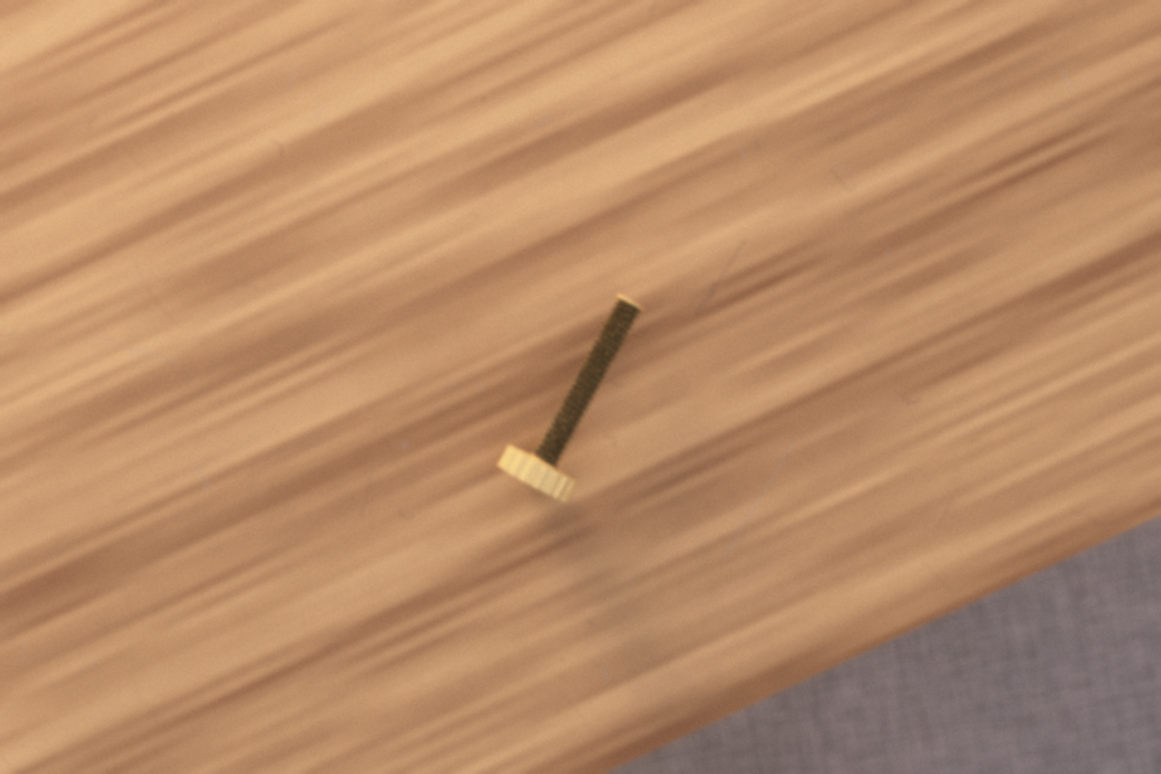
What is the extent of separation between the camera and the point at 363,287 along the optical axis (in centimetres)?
28.4

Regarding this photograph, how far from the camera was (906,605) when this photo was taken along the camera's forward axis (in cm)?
28.3

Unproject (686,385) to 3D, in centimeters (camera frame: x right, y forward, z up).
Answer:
(1.6, 28.4, 0.0)

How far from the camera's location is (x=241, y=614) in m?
0.283

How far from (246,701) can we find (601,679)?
2.17 inches

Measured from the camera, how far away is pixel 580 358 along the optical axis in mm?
284

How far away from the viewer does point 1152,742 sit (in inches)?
24.16

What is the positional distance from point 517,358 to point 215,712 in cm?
7.2

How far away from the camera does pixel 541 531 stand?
283 millimetres

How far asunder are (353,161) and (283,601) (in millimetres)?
69

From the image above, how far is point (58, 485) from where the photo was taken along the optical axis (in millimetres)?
284

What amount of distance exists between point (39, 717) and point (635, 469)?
0.100 m

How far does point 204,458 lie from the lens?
28.4 cm

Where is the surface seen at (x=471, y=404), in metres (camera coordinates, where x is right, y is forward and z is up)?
(-0.017, 0.284, -0.003)
